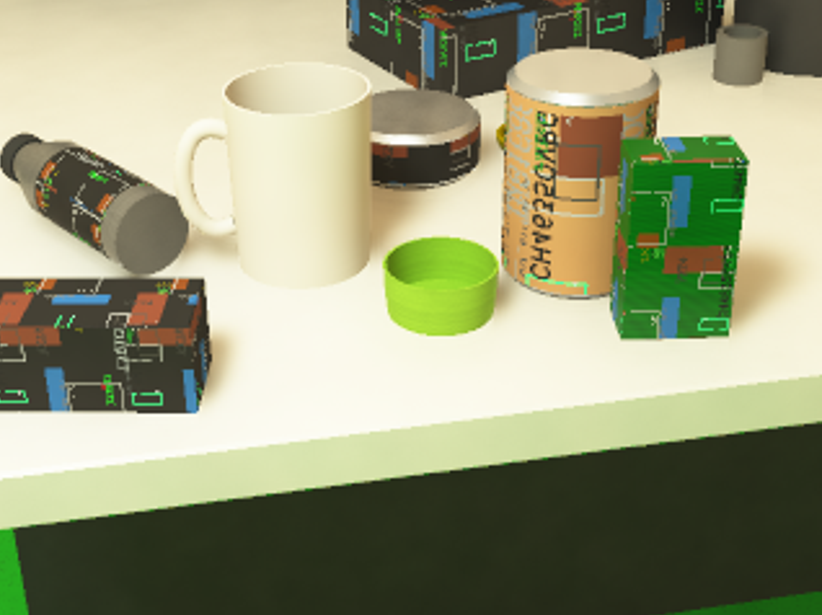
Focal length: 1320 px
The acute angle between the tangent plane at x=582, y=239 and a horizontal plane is 90 deg.
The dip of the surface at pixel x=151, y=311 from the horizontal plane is 0 deg.
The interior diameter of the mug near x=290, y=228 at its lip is 73 millimetres.
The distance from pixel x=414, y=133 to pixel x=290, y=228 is 140 millimetres.
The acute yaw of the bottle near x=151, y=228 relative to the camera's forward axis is 43 deg.
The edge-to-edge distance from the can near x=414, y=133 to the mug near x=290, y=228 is 56 millimetres.
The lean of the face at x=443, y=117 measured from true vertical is 89 deg.
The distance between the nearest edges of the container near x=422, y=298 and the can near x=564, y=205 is 16 millimetres.
